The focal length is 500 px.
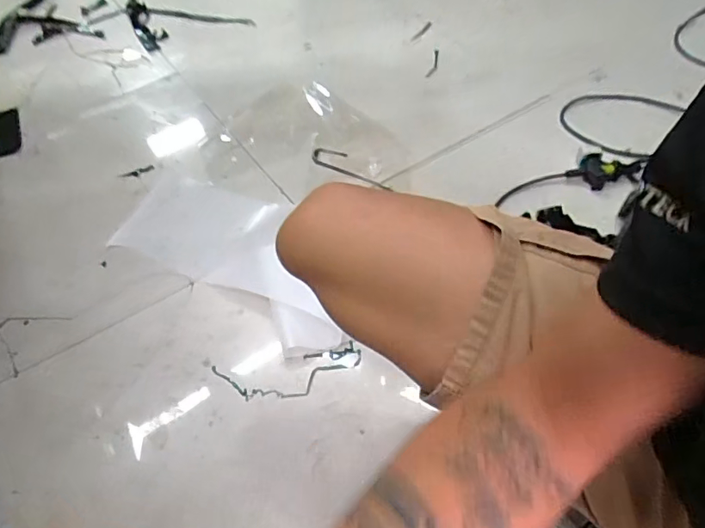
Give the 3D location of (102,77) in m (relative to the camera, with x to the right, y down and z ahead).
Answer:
(-0.633, -0.472, 1.242)

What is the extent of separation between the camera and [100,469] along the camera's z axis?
0.643 metres

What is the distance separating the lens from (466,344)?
1.315 feet

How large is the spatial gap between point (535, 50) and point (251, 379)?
4.213 ft

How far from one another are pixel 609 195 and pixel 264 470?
74.4 centimetres

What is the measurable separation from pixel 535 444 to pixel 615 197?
77.5 centimetres

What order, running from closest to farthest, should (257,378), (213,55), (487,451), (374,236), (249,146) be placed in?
(487,451)
(374,236)
(257,378)
(249,146)
(213,55)

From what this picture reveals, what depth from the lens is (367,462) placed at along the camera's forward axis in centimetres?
64.6

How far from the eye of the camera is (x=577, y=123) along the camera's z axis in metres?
1.065

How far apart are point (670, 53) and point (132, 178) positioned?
3.998 ft

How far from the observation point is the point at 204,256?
870 mm

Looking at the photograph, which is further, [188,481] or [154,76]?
[154,76]

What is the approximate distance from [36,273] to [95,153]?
1.133 ft

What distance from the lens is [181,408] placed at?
2.284ft

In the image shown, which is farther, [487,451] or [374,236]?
[374,236]

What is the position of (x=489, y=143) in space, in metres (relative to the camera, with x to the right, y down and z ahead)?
(0.271, -0.242, 1.037)

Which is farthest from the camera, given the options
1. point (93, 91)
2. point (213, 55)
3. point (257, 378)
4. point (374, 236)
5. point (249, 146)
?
point (213, 55)

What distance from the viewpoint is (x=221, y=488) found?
61.9 cm

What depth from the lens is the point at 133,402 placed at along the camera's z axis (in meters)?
0.702

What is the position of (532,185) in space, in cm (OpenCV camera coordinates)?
(32.6, -14.4, 95.2)

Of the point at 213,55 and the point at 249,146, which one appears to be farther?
the point at 213,55

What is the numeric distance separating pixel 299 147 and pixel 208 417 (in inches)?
22.71

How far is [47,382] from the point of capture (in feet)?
2.364
